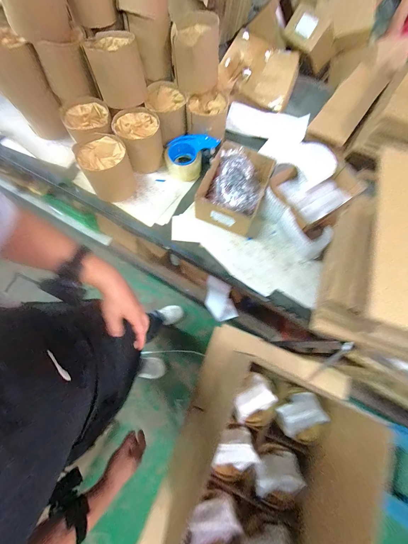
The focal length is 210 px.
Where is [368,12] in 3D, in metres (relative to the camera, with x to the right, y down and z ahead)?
(0.563, -0.888, 0.726)

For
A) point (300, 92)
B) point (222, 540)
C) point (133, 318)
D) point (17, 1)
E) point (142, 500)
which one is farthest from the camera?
point (142, 500)

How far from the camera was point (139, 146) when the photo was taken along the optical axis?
0.546 meters

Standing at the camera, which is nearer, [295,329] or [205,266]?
[205,266]

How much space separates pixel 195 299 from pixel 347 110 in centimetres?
103.4

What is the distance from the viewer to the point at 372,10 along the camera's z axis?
72.1 cm

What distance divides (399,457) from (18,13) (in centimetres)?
193.3

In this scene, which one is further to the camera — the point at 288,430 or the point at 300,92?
the point at 300,92

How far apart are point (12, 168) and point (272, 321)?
4.011 ft

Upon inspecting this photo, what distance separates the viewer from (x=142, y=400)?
1.111m

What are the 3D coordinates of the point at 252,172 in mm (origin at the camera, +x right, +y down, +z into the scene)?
(132, -273, 579)

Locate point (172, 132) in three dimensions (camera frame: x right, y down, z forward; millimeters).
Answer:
(-93, -410, 621)

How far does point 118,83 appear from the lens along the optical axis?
0.553 meters

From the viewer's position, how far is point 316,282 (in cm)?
53.2

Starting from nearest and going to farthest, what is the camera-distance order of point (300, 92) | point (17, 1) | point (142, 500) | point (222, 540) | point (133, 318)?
point (133, 318)
point (222, 540)
point (17, 1)
point (300, 92)
point (142, 500)

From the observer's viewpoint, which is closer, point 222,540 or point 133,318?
point 133,318

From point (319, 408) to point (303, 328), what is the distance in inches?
12.61

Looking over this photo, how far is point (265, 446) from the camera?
515 millimetres

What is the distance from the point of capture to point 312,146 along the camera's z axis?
60.4 centimetres

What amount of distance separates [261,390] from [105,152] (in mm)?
703

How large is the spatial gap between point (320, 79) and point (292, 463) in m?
1.298

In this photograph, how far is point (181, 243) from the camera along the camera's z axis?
0.559 meters

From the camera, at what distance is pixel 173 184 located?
2.003 feet
